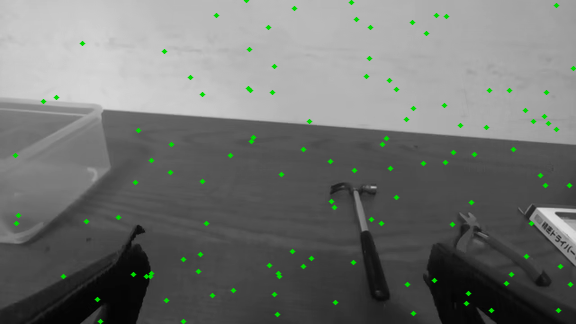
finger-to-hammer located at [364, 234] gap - 0.264 metres
